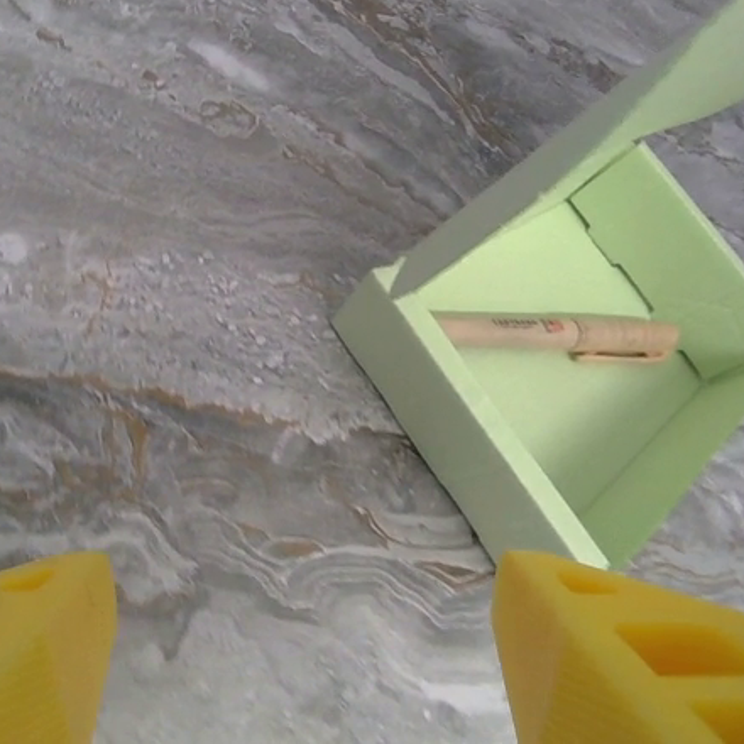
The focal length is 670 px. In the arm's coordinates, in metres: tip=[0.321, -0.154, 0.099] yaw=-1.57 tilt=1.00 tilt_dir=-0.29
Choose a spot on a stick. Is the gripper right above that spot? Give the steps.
Stick: pixel (557, 337)
Going straight down, the gripper lands at: (163, 633)
Offset right in the picture ≈ 0.132 m
Offset up in the picture ≈ 0.104 m
Picture right, in the arm's axes = (cos(yaw), sin(yaw)) = (cos(-1.57), sin(-1.57)) = (0.001, -1.000)
Picture up, in the arm's axes = (-sin(yaw), cos(yaw)) = (1.000, 0.001)
Move = offset right × picture right + offset up × picture up = 0.132 × (0.001, -1.000) + 0.104 × (1.000, 0.001) = (0.104, -0.132) m
Goal = tip + move = (0.321, -0.154) + (0.104, -0.132) = (0.425, -0.286) m
Distance to move = √(0.104² + (-0.132)²) = 0.168 m
Lined up (within 0.02 m)? 0.168 ≥ 0.02, so no
